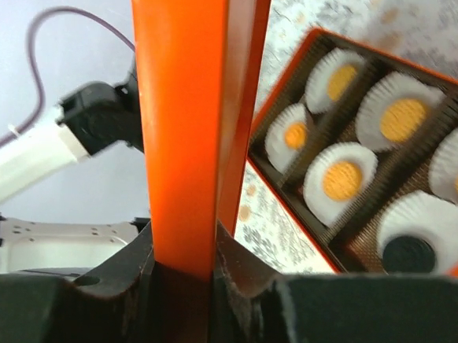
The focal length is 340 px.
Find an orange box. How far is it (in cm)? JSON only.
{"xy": [340, 245], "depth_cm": 37.7}
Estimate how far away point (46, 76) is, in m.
0.68
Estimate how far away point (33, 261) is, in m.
0.45
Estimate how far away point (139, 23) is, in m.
0.06
